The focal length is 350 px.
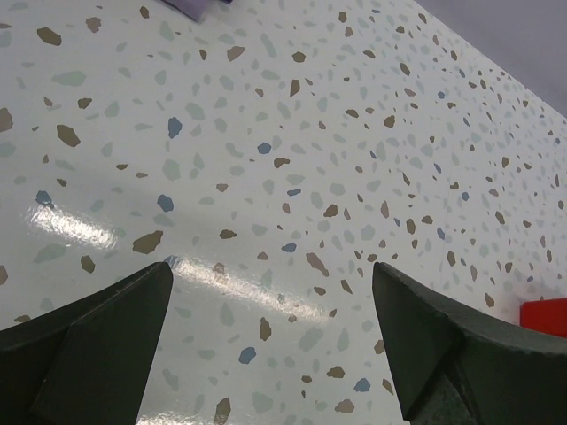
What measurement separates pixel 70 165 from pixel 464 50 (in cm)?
59.8

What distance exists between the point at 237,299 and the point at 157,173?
129 millimetres

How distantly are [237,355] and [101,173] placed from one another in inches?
7.31

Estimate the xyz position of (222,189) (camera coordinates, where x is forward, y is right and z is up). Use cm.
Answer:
(32.0, -6.1, 2.4)

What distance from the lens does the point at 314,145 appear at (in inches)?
14.93

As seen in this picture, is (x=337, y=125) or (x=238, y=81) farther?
(x=337, y=125)

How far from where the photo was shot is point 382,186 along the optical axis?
40.6 cm

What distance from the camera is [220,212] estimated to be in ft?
1.024

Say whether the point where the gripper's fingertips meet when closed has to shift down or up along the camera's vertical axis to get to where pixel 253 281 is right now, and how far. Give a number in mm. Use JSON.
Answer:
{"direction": "down", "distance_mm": 34}

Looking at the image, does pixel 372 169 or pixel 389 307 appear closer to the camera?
pixel 389 307

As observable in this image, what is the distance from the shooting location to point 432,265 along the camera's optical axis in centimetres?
40.8

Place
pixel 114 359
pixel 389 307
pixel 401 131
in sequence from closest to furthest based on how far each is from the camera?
pixel 114 359, pixel 389 307, pixel 401 131

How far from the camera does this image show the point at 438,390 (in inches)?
3.39

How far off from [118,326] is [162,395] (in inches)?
7.42

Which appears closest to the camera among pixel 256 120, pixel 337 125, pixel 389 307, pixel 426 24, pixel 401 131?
pixel 389 307

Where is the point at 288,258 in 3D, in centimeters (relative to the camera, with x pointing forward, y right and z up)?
(33.0, -0.1, -4.1)

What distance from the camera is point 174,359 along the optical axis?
0.264m

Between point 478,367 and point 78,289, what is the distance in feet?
0.871

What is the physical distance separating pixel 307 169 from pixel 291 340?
0.563 feet

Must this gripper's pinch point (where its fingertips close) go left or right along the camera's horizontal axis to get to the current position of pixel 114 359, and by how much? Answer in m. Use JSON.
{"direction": "left", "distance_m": 0.043}

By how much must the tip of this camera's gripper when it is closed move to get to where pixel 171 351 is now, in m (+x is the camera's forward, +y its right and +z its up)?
(0.117, -0.083, -0.081)

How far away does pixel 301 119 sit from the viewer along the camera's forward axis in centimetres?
38.1

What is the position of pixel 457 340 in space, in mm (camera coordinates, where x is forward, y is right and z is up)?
(76, 38, -28)

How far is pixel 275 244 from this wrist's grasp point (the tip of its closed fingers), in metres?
0.179

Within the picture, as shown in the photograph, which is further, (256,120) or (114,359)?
(256,120)

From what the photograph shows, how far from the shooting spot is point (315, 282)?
335 mm

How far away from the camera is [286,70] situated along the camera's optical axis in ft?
1.282
